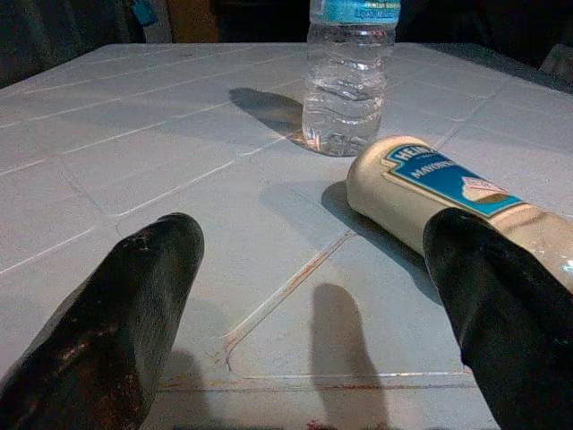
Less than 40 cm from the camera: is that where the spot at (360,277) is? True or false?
true
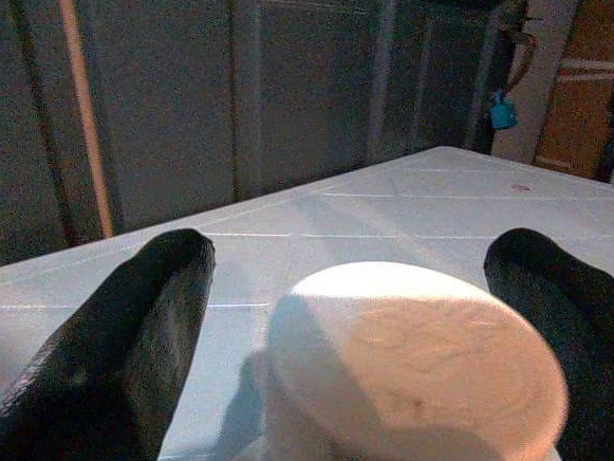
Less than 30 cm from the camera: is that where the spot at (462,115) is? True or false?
false
